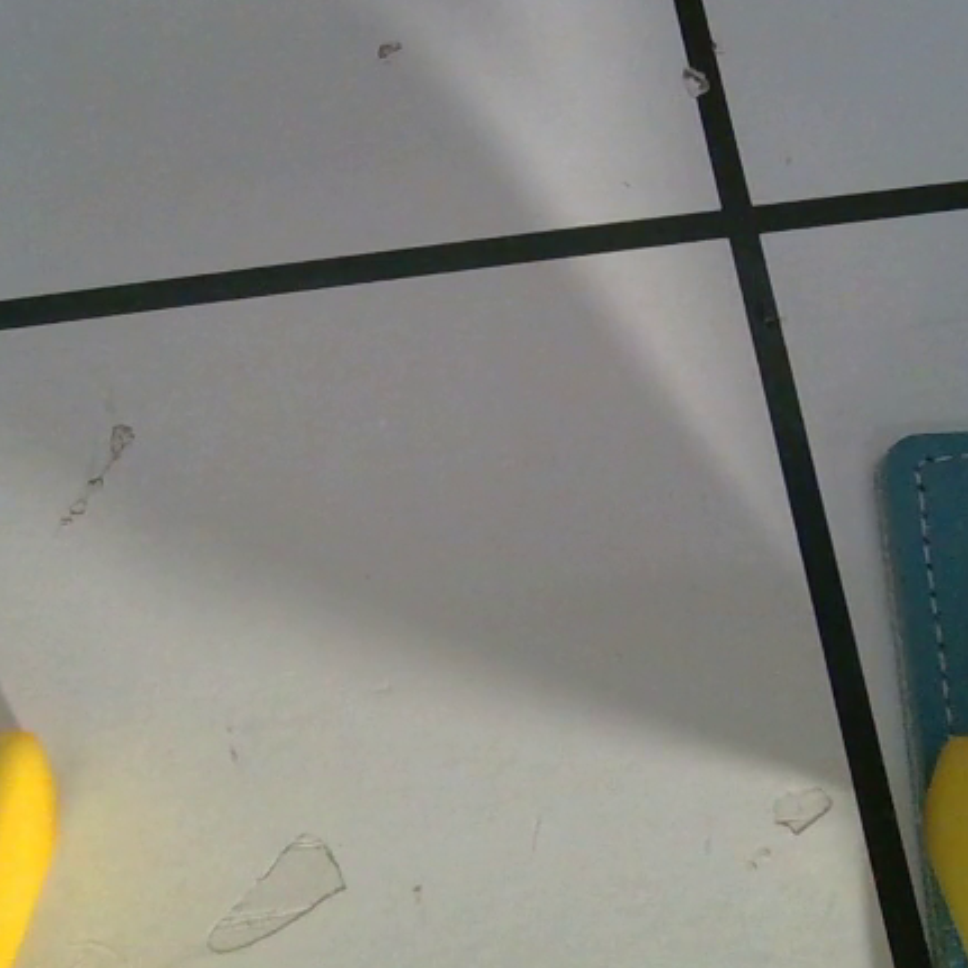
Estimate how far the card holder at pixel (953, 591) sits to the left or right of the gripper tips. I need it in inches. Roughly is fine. Right by 2 inches
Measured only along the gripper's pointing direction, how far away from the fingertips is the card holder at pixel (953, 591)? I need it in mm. 15 millimeters
